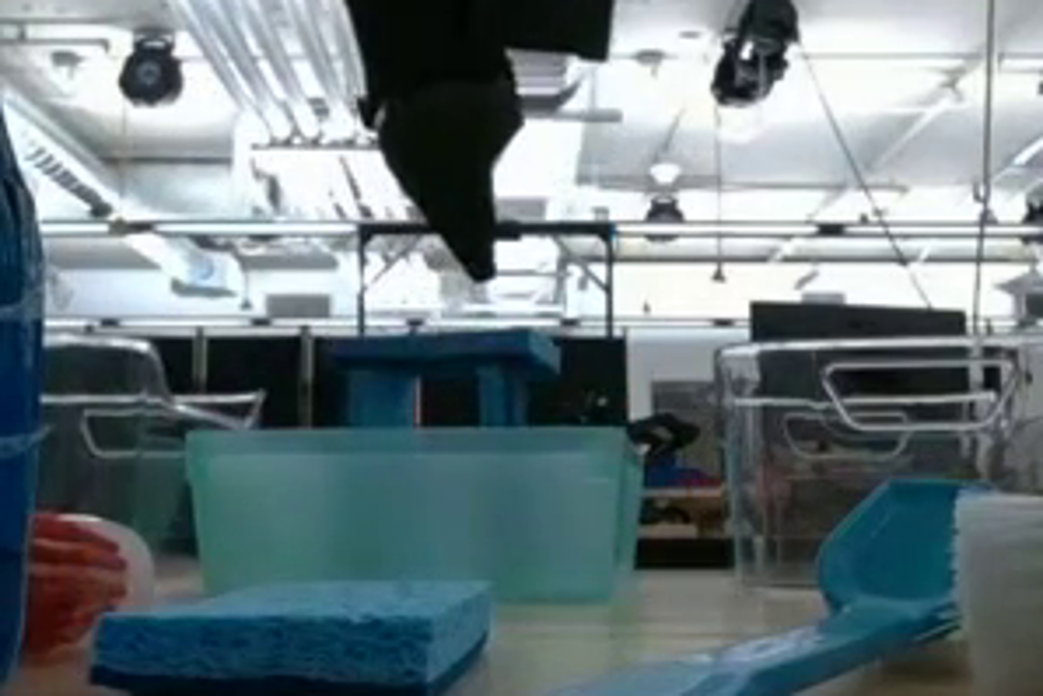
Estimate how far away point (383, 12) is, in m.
0.471
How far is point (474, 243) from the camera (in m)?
0.519
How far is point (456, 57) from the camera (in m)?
0.479
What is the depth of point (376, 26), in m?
0.475
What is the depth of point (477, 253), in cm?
52.2
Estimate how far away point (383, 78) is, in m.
0.481
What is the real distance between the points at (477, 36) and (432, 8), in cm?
2.2
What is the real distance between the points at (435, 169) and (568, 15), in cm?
8.6
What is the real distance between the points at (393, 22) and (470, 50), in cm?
3.4
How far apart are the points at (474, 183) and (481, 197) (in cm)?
0.7
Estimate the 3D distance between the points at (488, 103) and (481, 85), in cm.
0.7
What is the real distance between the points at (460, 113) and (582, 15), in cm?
9.6
